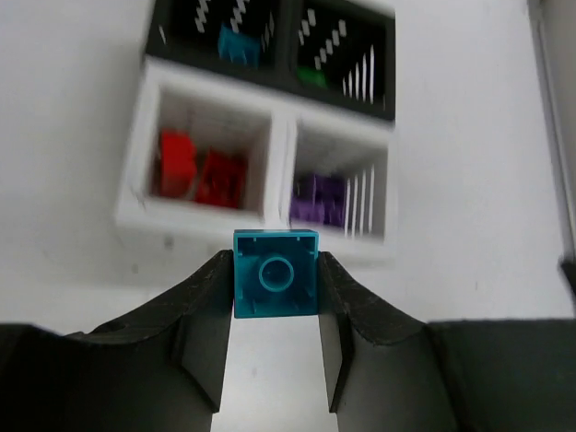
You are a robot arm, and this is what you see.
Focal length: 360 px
The actual distance between the point at (83, 223) and the point at (536, 297) is close to 55.4cm.
For the point at (536, 297) versus the point at (83, 223), closer to the camera is the point at (83, 223).
The range from the camera to the point at (188, 180) is 26.6cm.
The point at (472, 288) sits 44.7cm from the camera.
The distance between the camera and the point at (288, 94) comes out to 25.8cm.
The Euclidean distance from the point at (207, 170) to the point at (188, 180) measures 2.7cm.
The point at (290, 10) has a depth from the camera of 27.3cm.
